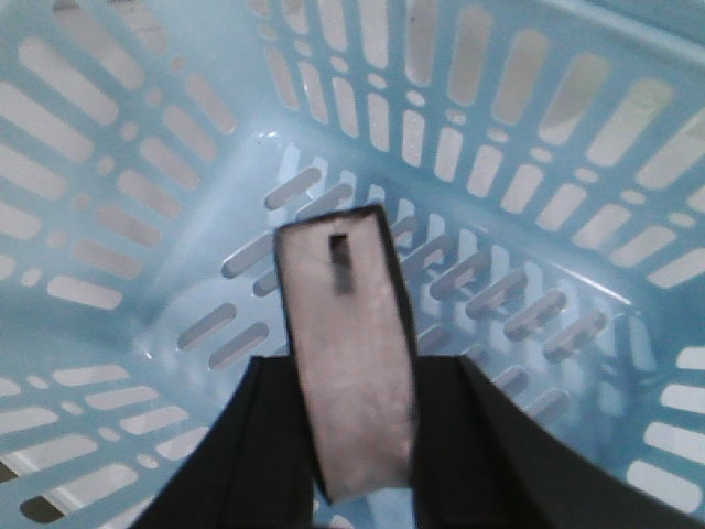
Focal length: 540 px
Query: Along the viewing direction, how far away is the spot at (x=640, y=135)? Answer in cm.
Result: 18.1 centimeters.
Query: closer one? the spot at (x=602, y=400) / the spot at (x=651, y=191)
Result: The spot at (x=651, y=191).
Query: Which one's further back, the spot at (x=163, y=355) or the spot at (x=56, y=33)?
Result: The spot at (x=163, y=355).
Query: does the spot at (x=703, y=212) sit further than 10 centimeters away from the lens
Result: Yes.
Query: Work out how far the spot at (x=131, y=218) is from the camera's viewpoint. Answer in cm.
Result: 26.8 centimeters.
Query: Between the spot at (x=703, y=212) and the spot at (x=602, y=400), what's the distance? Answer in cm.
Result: 11.8 centimeters.
